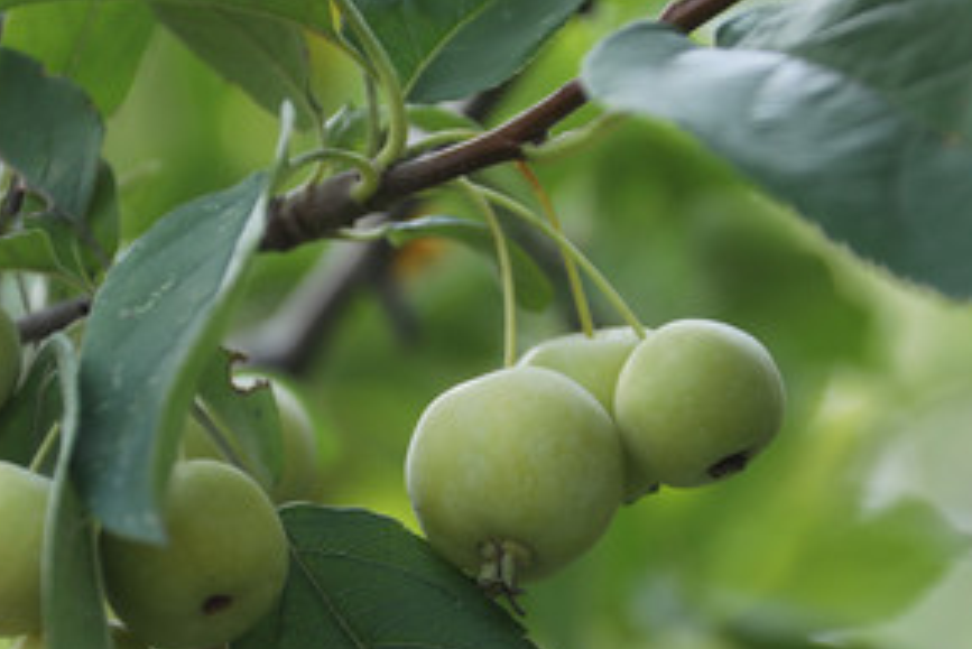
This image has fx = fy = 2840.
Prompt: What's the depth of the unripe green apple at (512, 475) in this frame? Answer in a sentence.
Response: Along the camera's viewing axis, the unripe green apple at (512, 475) is 32.1 cm out.

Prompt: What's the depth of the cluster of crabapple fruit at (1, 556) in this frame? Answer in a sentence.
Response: Along the camera's viewing axis, the cluster of crabapple fruit at (1, 556) is 30.2 cm out.

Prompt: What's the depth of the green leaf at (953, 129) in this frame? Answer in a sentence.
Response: Along the camera's viewing axis, the green leaf at (953, 129) is 27.9 cm out.

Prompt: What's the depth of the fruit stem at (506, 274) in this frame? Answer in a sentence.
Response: Along the camera's viewing axis, the fruit stem at (506, 274) is 36.0 cm out.

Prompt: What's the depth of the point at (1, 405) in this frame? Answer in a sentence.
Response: Along the camera's viewing axis, the point at (1, 405) is 33.6 cm out.

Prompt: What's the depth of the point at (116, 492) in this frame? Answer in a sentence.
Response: Along the camera's viewing axis, the point at (116, 492) is 27.4 cm out.

